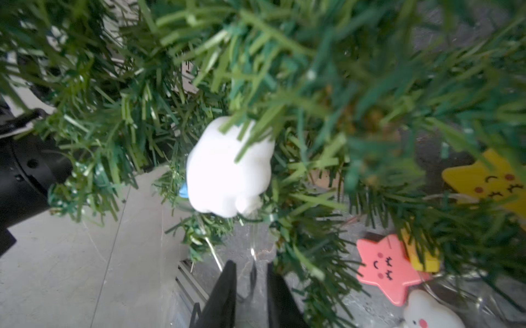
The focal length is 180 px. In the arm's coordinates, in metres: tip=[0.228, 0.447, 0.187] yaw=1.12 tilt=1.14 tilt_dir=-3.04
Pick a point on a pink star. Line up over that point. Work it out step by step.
Pink star: at (388, 271)
Spot straight below the gripper: (369, 262)
Gap right in the picture ≈ 0.015 m
Gap up in the picture ≈ -0.007 m
Picture right, in the arm's axes = (cos(yaw), sin(yaw)) = (cos(1.12), sin(1.12)) = (0.436, 0.900)
Picture up, in the arm's axes = (-sin(yaw), cos(yaw)) = (-0.900, 0.436)
Move = gap right × picture right + gap up × picture up = 0.015 × (0.436, 0.900) + (-0.007) × (-0.900, 0.436) = (0.013, 0.010) m
Target = tip + move = (0.228, 0.447) + (0.013, 0.010) = (0.241, 0.457) m
Length of the move = √(0.013² + 0.010²) = 0.016 m
Lined up already (within 0.02 m)? 0.016 < 0.02, so yes
